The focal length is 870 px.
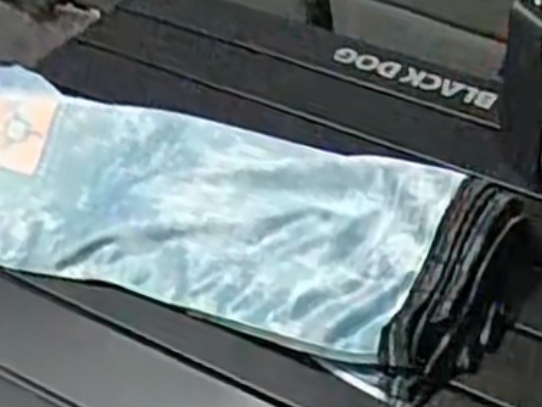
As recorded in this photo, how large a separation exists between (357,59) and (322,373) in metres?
0.33

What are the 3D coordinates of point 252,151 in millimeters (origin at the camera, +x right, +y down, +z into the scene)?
(-12, -36, 629)

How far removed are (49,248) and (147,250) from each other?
0.07 meters

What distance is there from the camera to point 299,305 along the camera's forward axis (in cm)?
53.3

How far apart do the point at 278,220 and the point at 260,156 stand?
0.211 feet

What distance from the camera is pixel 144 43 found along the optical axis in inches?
30.66

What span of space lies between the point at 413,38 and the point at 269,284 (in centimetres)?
70.2

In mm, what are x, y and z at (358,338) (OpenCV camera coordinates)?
(52, 80, 511)

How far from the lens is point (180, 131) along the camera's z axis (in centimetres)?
64.9

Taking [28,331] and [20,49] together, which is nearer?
[28,331]

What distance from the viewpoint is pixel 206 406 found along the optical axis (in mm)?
526

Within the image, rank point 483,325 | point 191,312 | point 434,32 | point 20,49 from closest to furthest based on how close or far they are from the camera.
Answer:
point 483,325 < point 191,312 < point 434,32 < point 20,49

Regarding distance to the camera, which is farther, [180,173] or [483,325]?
[180,173]

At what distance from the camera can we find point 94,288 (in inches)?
23.45

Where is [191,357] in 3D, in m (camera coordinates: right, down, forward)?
(-0.048, 0.096, 0.552)

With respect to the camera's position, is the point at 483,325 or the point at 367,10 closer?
the point at 483,325

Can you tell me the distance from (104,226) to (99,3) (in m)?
1.05

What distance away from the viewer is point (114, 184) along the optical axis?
64.3cm

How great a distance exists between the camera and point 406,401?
493 millimetres

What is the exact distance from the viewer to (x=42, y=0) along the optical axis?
64.43 inches

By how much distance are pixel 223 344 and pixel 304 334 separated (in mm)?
57

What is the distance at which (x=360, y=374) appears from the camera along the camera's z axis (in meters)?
0.51

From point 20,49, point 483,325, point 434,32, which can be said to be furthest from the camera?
point 20,49
